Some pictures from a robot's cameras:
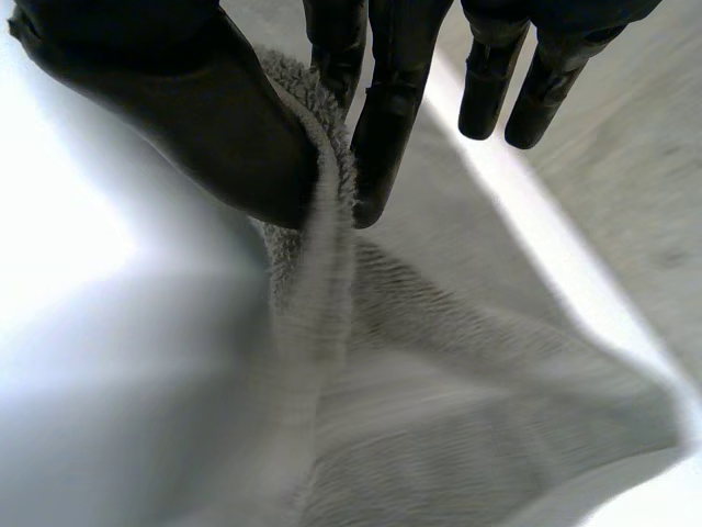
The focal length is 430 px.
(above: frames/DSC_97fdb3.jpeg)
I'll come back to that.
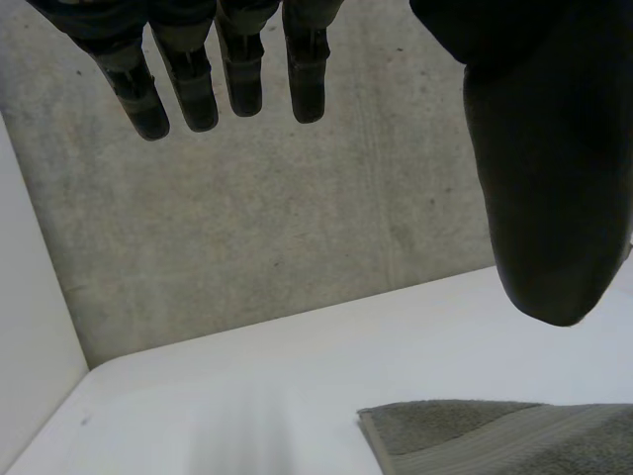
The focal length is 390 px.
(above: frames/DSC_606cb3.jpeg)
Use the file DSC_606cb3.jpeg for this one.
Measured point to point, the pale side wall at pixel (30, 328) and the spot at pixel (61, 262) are 13.5 cm apart.
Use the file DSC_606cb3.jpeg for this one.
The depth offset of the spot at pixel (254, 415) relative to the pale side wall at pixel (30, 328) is -10.4 cm.
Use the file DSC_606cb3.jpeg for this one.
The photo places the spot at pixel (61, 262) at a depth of 64.9 cm.
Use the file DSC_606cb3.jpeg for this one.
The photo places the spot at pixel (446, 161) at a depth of 72.1 cm.
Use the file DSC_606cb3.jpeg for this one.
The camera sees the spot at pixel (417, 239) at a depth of 74.0 cm.
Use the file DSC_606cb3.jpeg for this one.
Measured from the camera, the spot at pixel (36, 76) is 59.6 cm away.
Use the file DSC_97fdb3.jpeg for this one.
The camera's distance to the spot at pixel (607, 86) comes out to 59.6 cm.
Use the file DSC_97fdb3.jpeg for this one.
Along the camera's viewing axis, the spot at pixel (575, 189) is 62.6 cm out.
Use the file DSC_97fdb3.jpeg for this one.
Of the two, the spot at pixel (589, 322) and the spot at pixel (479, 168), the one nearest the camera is the spot at pixel (589, 322).
